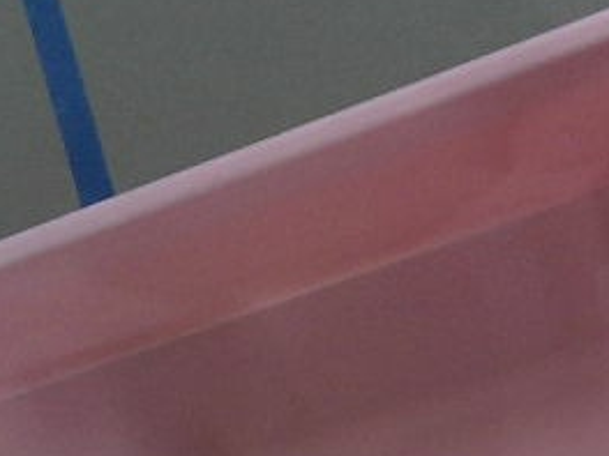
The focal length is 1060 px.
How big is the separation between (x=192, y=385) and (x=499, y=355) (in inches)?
3.20

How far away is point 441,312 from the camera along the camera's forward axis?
0.265 metres

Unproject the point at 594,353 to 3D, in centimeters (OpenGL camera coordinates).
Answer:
(7.0, -3.1, -25.2)

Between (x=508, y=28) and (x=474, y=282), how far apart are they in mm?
65

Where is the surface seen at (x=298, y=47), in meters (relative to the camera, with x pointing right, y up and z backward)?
(-0.001, 0.047, -0.287)

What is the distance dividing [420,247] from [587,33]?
0.114 m

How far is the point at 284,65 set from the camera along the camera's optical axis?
0.288 m

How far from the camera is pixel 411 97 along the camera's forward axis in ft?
0.550

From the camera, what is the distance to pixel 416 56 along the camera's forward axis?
0.277 meters

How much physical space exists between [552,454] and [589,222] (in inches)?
2.29

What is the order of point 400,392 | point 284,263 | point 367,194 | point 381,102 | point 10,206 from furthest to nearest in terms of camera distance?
point 10,206, point 400,392, point 284,263, point 367,194, point 381,102

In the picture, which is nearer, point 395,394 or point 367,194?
point 367,194

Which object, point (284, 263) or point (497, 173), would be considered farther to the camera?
point (284, 263)

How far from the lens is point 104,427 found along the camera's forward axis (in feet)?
0.953

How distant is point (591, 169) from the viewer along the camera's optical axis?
0.242m

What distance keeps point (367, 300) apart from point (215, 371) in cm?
4.5

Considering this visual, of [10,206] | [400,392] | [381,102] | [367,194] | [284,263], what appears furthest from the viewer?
[10,206]

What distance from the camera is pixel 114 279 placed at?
0.715ft

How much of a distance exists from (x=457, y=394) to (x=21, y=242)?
0.120m

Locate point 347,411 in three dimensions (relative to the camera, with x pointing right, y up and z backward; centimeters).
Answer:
(1.1, -4.7, -27.0)

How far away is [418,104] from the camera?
0.549 feet

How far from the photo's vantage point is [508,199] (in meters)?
0.248

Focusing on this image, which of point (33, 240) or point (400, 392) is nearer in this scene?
point (33, 240)
